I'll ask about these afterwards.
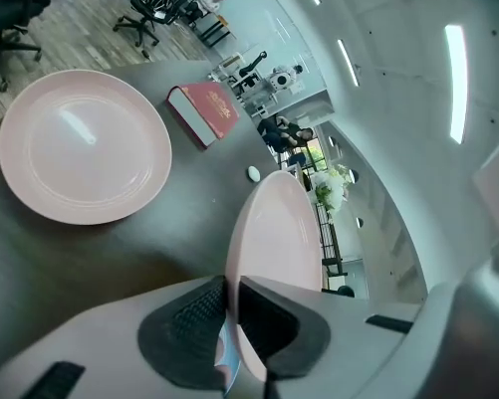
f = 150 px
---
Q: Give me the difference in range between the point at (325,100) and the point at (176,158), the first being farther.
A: Approx. 12.7 feet
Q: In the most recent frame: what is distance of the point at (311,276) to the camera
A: Approx. 0.7 feet
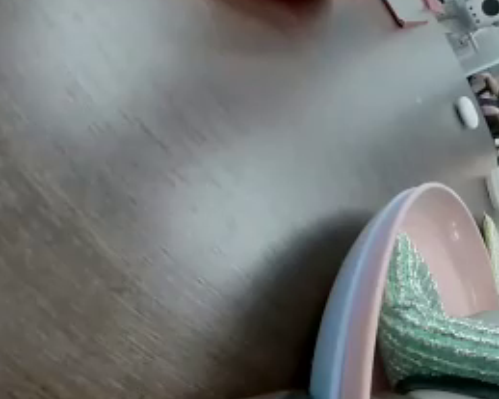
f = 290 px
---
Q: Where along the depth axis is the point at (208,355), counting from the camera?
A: Approx. 0.3 feet
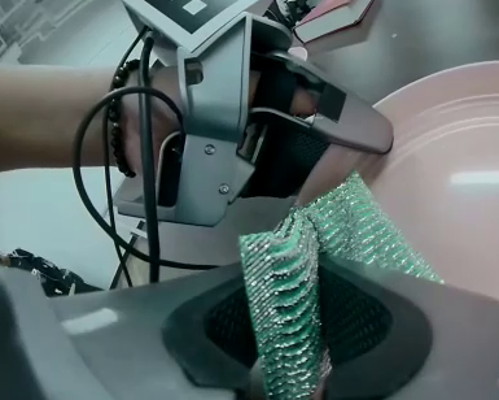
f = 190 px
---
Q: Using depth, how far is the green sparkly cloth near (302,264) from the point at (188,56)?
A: Approx. 0.4 feet
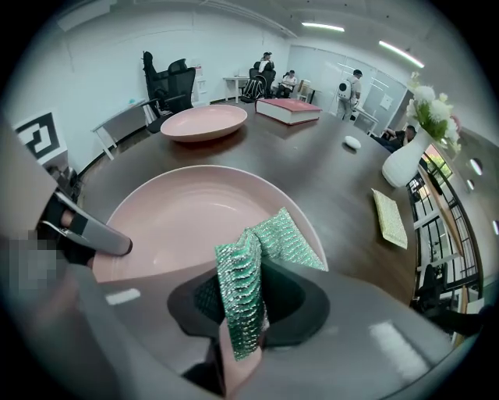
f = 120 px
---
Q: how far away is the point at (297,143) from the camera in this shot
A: Approx. 0.9 feet
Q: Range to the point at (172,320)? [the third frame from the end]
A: Approx. 0.3 feet
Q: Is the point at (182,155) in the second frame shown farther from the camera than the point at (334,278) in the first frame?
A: No
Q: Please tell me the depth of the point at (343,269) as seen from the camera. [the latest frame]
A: Approx. 0.4 feet
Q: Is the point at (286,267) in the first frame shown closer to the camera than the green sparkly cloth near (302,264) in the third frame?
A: No
